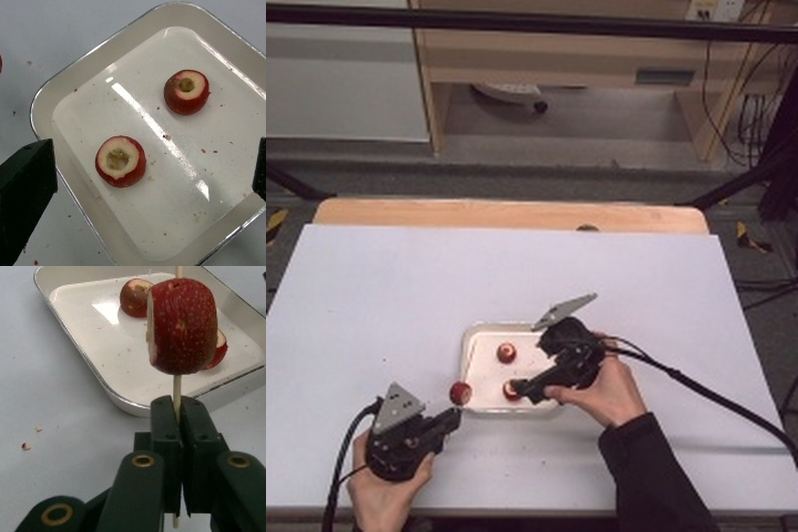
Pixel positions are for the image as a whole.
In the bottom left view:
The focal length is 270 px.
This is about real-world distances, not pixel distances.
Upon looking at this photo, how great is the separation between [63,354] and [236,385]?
118mm

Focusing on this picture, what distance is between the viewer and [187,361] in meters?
0.074

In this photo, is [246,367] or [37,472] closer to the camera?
[37,472]

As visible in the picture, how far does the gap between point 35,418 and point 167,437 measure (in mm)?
91

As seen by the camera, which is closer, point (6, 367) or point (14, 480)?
point (14, 480)

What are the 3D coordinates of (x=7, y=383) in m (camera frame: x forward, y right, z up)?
(0.152, -0.069, 0.008)

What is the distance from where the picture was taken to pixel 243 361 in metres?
0.196

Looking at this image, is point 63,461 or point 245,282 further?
point 245,282

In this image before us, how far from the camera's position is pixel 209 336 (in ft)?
0.239

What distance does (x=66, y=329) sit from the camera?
0.524ft

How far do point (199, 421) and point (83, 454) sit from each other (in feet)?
0.243

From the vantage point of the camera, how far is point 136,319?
0.665 ft

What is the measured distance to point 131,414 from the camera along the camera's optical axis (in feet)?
0.480

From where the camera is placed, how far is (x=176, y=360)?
74mm

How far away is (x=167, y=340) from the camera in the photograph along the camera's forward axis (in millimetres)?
72

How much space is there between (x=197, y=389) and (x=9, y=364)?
114 mm

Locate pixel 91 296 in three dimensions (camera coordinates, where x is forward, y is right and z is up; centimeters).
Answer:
(21.2, -3.3, 8.0)
